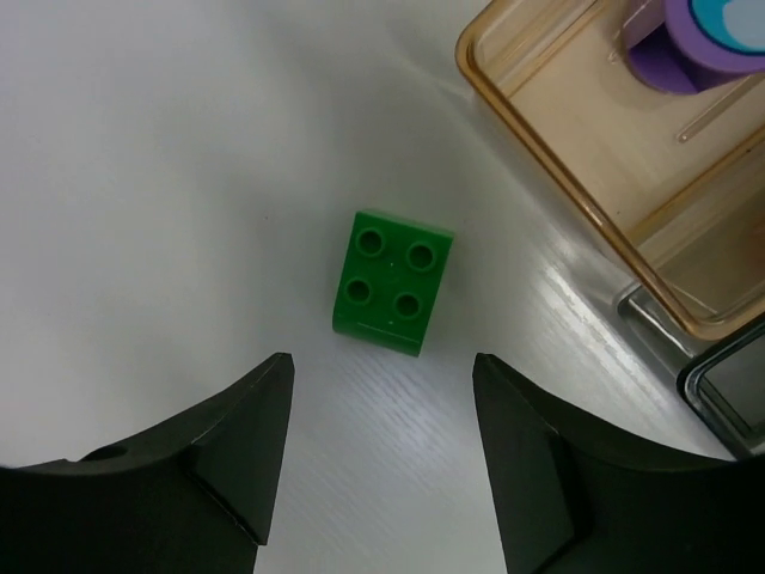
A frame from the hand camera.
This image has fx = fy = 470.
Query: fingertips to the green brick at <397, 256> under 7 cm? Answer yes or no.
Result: Yes
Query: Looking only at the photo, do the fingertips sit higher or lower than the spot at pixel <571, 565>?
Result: Higher
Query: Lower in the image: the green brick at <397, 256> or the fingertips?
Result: The fingertips
